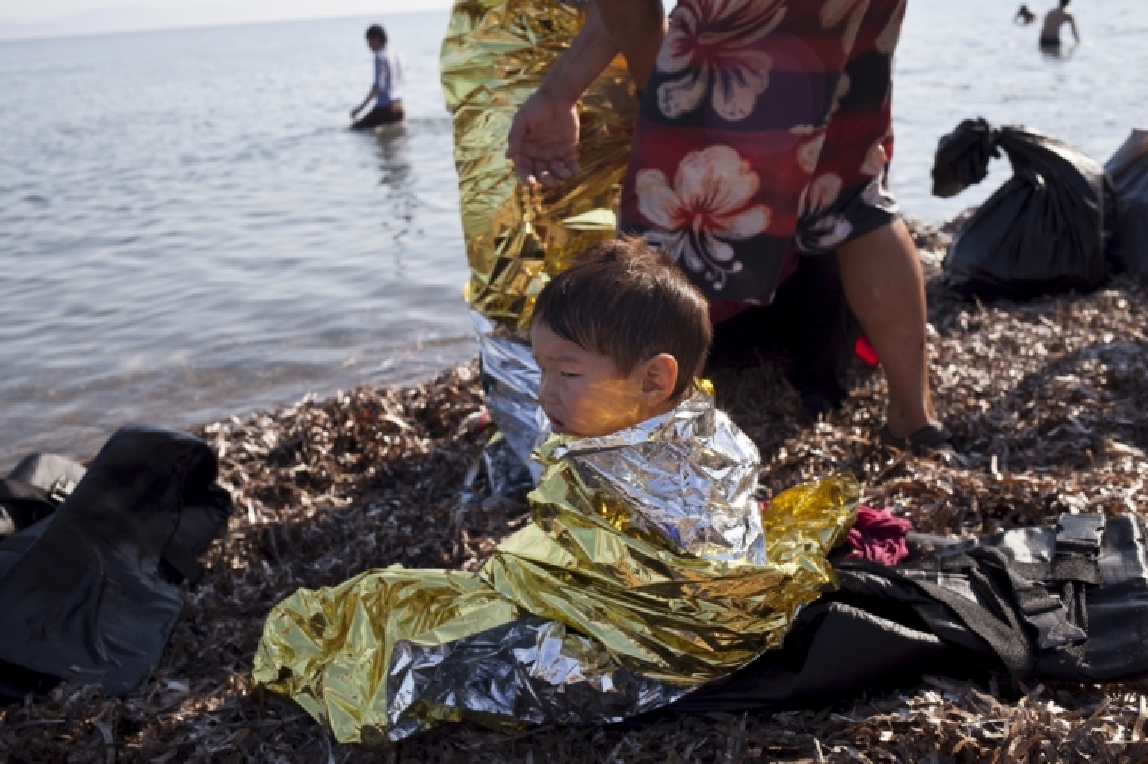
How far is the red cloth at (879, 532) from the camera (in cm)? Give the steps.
Opposite edges: (850, 530), (910, 530)
True span ≈ 13.6 cm
Span in pixels = 910 - 850 = 60 px
Focal length ≈ 1030 px
Distance from the camera = focal length · true span / span in pixels = 1030 · 13.6 / 60 = 233.5 cm
